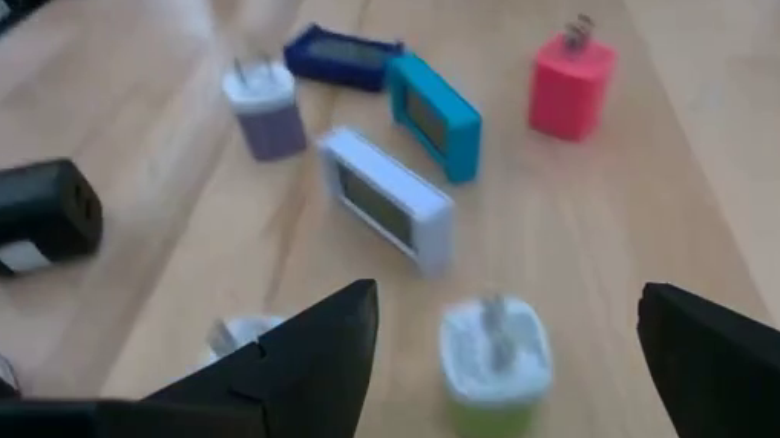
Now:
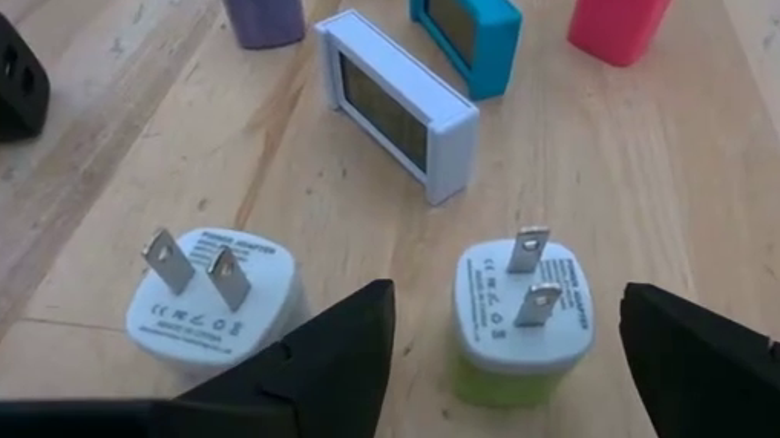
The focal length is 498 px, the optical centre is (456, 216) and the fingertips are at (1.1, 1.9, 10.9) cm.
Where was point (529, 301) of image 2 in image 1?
[499, 348]
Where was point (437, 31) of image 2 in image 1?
[416, 129]
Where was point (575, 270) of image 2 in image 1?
[534, 321]
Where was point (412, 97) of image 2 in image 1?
[398, 194]
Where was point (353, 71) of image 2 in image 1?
[348, 175]
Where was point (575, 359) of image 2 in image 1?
[541, 392]
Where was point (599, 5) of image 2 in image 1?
[549, 98]
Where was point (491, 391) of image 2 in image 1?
[477, 426]
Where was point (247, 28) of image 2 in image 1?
[259, 145]
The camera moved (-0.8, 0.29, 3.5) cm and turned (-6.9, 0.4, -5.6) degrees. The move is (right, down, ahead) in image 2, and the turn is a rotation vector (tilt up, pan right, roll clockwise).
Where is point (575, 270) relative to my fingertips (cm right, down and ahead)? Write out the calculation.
Match in image 1: (534, 321)
Lens distortion: small
With the camera's turn undone = (534, 321) rotated by (6.9, -0.4, 5.6) degrees = (522, 266)
Shift in x = 522 - 575 = -53 px
Pixels from centre = 522 - 456 = 66 px
Depth = (focal length · move right - pixels from centre · move ahead) / shift = (498 · (-0.8) - 66 · 3.5) / (-53) = (-398.4 - 231) / (-53) = -629.4 / (-53) = 11.9 cm
Right of the camera = (x - centre x) · depth / focal length = (575 - 456) · 11.9 / 498 = 2.8 cm
Down from the camera = (y - centre y) · depth / focal length = (270 - 216) · 11.9 / 498 = 1.3 cm
From the fingertips = (right, down, depth) - fingertips = (2.8, 1.3, 11.9) - (1.1, 1.9, 10.9) = (1.7, -0.6, 1.0) cm
If I closed now, would that point be between the fingertips? maybe
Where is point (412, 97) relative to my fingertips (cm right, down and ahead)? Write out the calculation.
Match in image 1: (398, 194)
Lens distortion: small
With the camera's turn undone = (398, 194) rotated by (6.9, -0.4, 5.6) degrees = (399, 127)
Shift in y = 127 - 97 = 30 px
Pixels from centre = 127 - 216 = -89 px
Depth = (focal length · move down - pixels from centre · move ahead) / shift = (498 · 0.29 - (-89) · 3.5) / 30 = (144.42 - (-311.5)) / 30 = 455.92 / 30 = 15.2 cm
Right of the camera = (x - centre x) · depth / focal length = (412 - 456) · 15.2 / 498 = -1.3 cm
Down from the camera = (y - centre y) · depth / focal length = (97 - 216) · 15.2 / 498 = -3.6 cm
From the fingertips = (right, down, depth) - fingertips = (-1.3, -3.6, 15.2) - (1.1, 1.9, 10.9) = (-2.4, -5.5, 4.3) cm
If I closed now, would that point be between the fingertips? no
